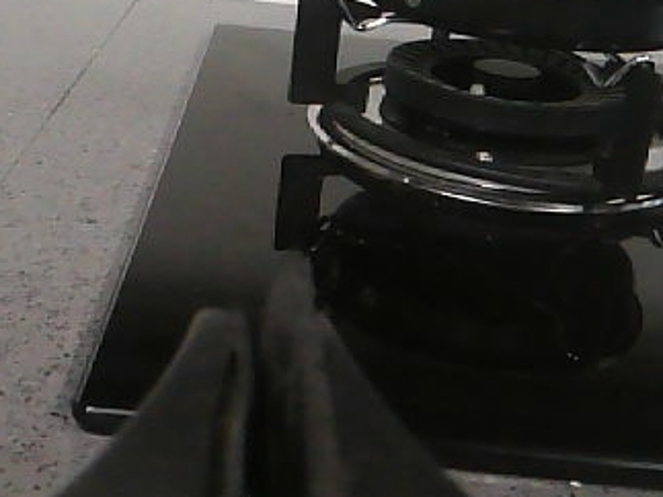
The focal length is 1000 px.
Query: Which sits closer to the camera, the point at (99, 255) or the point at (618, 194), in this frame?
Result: The point at (99, 255), by the look of it.
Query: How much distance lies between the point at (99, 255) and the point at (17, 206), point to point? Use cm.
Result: It comes to 4.9 cm.
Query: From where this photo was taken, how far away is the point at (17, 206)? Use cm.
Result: Maybe 37.0 cm.
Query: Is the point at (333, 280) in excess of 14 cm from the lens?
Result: Yes
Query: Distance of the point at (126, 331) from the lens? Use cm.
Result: Roughly 29.3 cm.
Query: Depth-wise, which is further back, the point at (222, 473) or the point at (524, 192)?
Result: Farther: the point at (524, 192)
